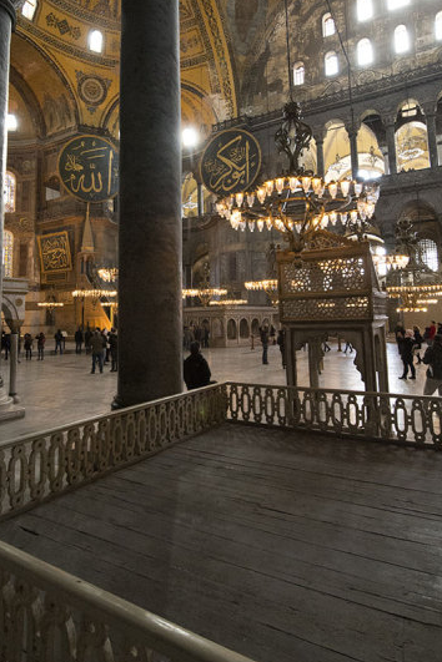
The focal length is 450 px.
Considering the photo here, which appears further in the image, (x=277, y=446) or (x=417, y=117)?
(x=417, y=117)

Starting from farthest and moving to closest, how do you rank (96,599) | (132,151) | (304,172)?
(304,172), (132,151), (96,599)

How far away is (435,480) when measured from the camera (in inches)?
135

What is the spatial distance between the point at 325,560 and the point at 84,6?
21964mm

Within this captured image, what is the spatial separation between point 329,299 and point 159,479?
3.38 metres

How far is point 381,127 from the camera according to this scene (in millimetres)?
22500

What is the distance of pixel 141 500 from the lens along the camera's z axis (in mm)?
3101

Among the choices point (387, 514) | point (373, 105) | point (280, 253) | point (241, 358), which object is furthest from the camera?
point (373, 105)

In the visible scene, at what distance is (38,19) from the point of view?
16734 millimetres

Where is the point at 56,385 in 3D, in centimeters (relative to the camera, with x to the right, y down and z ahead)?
(-309, 98, 848)

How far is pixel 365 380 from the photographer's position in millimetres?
5539

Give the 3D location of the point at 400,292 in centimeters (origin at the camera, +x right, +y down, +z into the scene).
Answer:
(678, -158, 1744)

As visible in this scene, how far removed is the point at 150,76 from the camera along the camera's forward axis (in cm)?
446

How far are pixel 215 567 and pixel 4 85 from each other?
624cm

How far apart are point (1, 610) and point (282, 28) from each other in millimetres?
24105

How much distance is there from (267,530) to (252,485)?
0.67 m

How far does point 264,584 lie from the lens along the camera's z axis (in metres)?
2.17

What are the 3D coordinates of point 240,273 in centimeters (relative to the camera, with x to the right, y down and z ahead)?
(86, -275, 2064)

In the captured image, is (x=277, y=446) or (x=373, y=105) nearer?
(x=277, y=446)

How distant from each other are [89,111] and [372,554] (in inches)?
874

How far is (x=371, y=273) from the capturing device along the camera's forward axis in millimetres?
5651

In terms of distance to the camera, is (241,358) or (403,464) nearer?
(403,464)

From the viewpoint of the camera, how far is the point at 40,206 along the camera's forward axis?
22.0 meters
